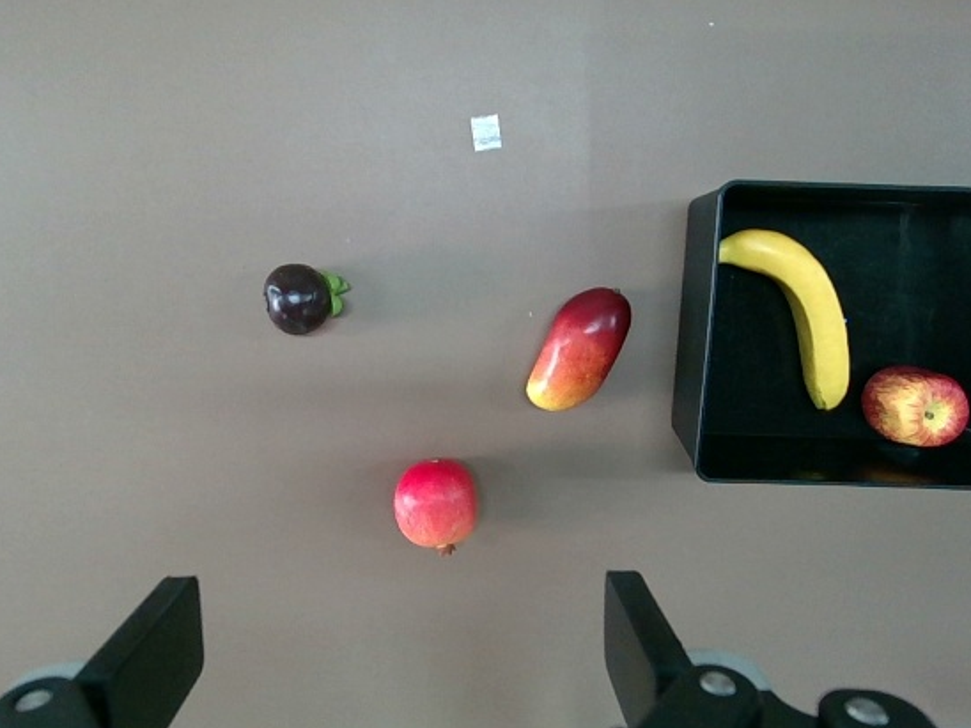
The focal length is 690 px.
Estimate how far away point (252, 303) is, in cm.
64.0
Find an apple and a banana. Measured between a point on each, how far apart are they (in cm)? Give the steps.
Apple: pixel (915, 406), depth ~ 58.5 cm
Banana: pixel (769, 252), depth ~ 58.5 cm
Gap across the image ~ 18.3 cm
Depth gap = 58.5 - 58.5 = 0.0 cm
Straight-line distance = sqrt(gap across the image**2 + depth gap**2) = sqrt(18.3**2 + 0.0**2) = 18.3 cm
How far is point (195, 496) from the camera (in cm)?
67.2
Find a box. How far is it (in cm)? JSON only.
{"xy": [915, 259], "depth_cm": 62.3}
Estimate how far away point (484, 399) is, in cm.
65.0
